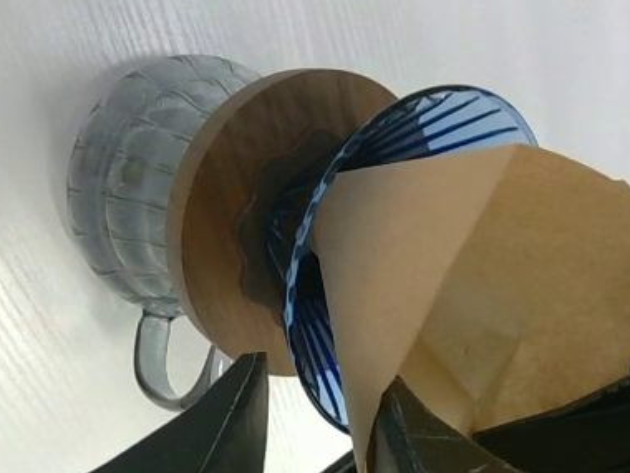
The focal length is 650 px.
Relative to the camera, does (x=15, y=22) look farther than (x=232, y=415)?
Yes

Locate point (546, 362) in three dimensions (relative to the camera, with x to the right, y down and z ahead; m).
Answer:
(0.062, 0.034, 0.171)

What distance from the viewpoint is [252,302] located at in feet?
0.644

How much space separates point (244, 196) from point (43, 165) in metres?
0.111

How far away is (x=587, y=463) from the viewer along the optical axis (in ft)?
0.548

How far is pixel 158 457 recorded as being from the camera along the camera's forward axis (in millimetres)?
86

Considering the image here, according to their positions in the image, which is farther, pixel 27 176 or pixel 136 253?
pixel 27 176

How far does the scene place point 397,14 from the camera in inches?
13.37

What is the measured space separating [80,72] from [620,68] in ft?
1.220

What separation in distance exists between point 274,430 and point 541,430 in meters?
0.204

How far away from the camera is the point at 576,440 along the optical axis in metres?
0.173

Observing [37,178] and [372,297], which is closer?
[372,297]

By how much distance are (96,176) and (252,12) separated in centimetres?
10.8

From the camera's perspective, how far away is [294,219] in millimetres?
181

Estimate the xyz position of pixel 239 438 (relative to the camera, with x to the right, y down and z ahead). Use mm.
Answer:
(-11, 31, 96)

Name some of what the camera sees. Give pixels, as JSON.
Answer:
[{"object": "grey glass jug", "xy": [123, 176]}, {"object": "tan coffee filter", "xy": [524, 284]}, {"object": "blue ribbed dripper", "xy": [430, 120]}, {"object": "brown ring", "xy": [239, 209]}]

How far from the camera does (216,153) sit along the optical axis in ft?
0.593

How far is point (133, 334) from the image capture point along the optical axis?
0.964 ft
